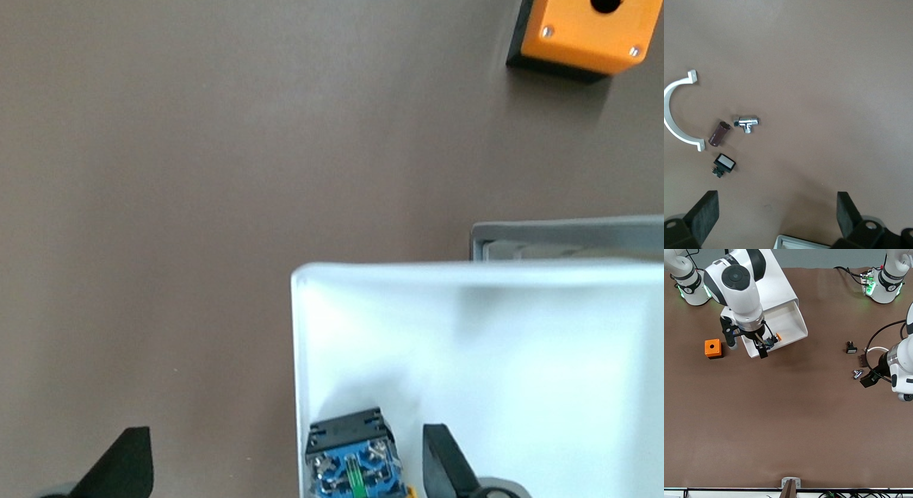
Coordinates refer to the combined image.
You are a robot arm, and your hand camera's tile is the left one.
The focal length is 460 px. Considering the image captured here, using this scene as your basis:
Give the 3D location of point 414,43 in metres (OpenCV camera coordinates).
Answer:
(0.068, -0.170, 0.387)

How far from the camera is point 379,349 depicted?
0.194 meters

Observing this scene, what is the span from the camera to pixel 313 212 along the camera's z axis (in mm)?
399

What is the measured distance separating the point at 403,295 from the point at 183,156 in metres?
0.276

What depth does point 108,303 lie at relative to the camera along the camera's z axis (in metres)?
0.405

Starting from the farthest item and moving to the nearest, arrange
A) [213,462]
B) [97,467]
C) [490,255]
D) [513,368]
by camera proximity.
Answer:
[213,462] → [490,255] → [513,368] → [97,467]

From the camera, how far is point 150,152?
394mm

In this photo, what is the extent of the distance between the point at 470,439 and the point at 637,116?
0.335 meters

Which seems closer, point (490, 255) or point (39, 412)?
point (490, 255)

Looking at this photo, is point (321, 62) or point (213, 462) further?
point (213, 462)

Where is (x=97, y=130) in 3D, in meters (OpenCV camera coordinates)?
(-0.202, -0.102, 0.393)

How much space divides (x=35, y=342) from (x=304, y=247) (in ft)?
0.862

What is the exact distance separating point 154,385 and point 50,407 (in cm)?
10.2

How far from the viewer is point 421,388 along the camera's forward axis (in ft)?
0.645

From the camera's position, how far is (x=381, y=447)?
0.566 ft

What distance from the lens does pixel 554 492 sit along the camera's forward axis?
204mm

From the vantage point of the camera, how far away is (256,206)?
0.399m
